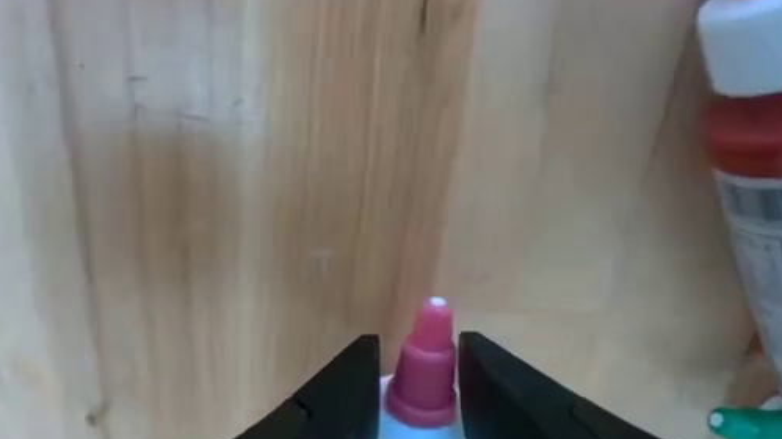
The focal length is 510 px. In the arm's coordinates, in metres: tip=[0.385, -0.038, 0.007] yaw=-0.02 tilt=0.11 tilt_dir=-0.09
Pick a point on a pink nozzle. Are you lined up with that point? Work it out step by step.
Pink nozzle: pixel (420, 389)
Spot straight below the gripper: (423, 358)
Offset right in the picture ≈ -0.002 m
Offset up in the picture ≈ -0.002 m
Picture right, in the arm's axes = (cos(yaw), sin(yaw)) = (cos(-0.02), sin(-0.02)) = (1.000, -0.020)
Picture up, in the arm's axes = (-sin(yaw), cos(yaw)) = (0.020, 1.000)
Move = offset right × picture right + offset up × picture up = -0.002 × (1.000, -0.020) + (-0.002) × (0.020, 1.000) = (-0.002, -0.002) m
Goal = tip + move = (0.385, -0.038) + (-0.002, -0.002) = (0.383, -0.040) m
Distance to move = √((-0.002)² + (-0.002)²) = 0.003 m
Lined up (within 0.02 m)? 0.003 < 0.02, so yes
